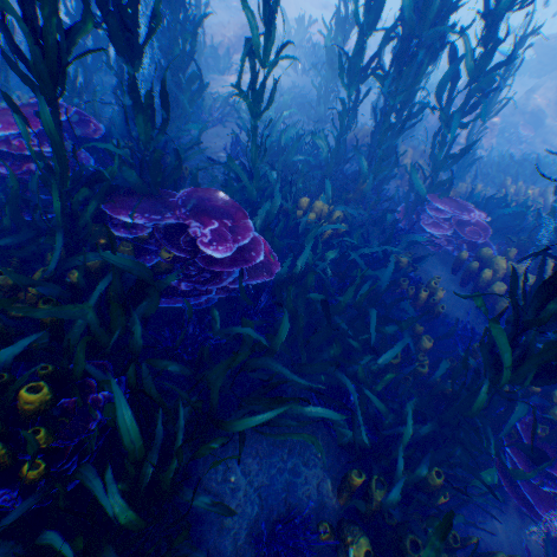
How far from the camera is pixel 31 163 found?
13.8 ft

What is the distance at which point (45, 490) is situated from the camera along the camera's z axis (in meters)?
2.63

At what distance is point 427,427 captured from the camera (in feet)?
13.1

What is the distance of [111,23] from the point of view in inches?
119

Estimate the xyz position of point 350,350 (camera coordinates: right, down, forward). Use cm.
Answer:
(88, 85, 461)

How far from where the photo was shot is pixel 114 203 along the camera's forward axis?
152 inches

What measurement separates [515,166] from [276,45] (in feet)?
28.4

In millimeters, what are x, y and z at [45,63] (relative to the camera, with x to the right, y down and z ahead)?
(-1562, -1458, 2514)

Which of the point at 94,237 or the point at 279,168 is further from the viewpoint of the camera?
the point at 279,168

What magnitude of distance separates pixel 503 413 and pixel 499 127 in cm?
1501

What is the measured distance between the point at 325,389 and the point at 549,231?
417cm

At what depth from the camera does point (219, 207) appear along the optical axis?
13.7 feet

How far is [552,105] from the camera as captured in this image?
44.4 feet

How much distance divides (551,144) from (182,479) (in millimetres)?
16140

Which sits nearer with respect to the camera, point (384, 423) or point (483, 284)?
point (384, 423)

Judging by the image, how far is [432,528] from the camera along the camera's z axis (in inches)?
122

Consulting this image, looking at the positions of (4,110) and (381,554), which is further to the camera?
(4,110)

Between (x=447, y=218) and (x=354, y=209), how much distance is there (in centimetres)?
170

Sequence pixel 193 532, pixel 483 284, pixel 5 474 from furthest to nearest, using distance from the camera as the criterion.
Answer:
pixel 483 284 > pixel 193 532 > pixel 5 474

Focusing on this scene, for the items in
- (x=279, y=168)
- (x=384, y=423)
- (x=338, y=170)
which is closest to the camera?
(x=384, y=423)

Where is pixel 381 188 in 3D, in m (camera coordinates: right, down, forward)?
(2.05, -1.80, 7.26)

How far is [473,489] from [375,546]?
4.29 ft

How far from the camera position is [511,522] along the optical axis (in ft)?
13.8
